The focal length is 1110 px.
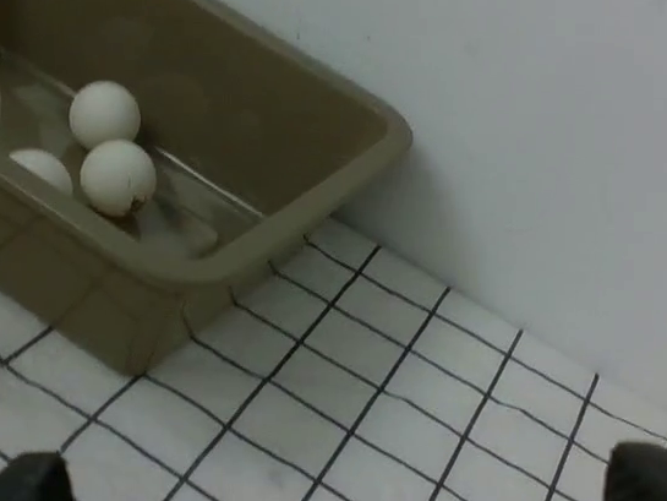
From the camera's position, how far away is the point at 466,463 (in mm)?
528

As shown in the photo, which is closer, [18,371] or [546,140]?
[18,371]

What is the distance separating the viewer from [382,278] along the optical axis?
2.083 ft

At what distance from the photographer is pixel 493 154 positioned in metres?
0.609

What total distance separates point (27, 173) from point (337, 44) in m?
0.225

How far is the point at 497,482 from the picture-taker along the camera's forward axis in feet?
1.722

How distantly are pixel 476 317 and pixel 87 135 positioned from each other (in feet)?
0.794

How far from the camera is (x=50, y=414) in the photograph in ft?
1.543

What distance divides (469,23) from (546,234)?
0.405 feet

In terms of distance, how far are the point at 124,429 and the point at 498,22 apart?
281mm

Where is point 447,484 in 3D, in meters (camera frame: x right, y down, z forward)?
(0.052, 0.108, 0.513)

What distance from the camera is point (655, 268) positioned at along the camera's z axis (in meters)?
0.596

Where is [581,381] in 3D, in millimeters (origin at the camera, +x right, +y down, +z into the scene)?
(136, 72, 613)

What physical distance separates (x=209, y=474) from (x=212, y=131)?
9.36 inches

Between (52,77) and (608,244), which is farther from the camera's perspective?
(52,77)

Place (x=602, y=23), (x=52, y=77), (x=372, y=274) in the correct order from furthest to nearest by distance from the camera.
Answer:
(x=52, y=77)
(x=372, y=274)
(x=602, y=23)

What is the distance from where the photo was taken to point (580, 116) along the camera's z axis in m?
0.579

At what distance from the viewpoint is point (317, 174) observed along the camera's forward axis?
0.620m

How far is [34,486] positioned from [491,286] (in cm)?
55.3

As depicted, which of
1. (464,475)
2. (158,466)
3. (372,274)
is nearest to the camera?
(158,466)

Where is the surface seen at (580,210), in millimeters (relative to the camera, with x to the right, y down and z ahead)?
(133, -22, 600)

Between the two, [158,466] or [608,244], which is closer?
[158,466]

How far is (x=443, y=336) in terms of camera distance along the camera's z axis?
608 millimetres
